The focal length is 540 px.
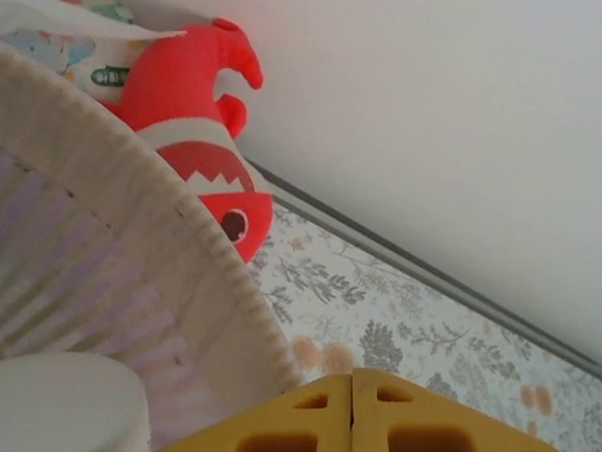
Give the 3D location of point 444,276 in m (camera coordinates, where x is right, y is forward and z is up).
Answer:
(0.191, 0.704, -0.067)

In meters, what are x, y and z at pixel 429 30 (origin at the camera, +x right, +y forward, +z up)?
(0.096, 0.388, 0.147)

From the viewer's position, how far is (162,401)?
5.76 inches

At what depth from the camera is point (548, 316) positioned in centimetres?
77.3

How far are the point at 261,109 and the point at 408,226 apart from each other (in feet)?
0.760

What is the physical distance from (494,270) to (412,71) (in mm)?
351

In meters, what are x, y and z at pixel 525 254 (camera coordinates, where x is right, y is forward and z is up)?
(0.274, 0.634, -0.035)

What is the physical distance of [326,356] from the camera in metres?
0.492

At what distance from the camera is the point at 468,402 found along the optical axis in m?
0.594

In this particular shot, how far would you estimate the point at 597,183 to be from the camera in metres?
0.504

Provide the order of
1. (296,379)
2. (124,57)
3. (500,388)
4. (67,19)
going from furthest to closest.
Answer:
(500,388), (124,57), (67,19), (296,379)

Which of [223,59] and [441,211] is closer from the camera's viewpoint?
[223,59]

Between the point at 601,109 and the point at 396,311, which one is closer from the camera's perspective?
the point at 601,109

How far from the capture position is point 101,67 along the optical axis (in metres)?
0.372

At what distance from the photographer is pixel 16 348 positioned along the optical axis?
0.157m

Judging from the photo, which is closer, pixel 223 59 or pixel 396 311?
pixel 223 59

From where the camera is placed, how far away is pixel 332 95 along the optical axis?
0.461 m

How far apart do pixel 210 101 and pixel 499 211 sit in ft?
1.136

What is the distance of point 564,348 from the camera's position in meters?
0.835

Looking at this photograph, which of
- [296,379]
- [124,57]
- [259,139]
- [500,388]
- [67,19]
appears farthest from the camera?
[500,388]

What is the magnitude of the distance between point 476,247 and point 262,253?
29.1 cm

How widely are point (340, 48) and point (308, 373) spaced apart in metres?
0.277

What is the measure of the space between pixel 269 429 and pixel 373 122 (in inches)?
17.00
